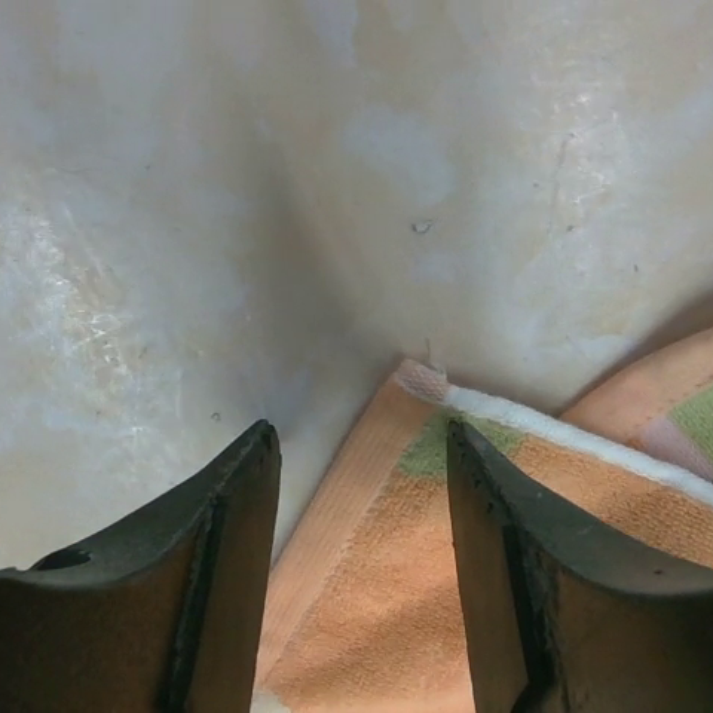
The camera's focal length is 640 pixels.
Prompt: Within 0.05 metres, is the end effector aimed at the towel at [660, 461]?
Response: No

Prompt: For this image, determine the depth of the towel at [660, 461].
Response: 0.16 metres

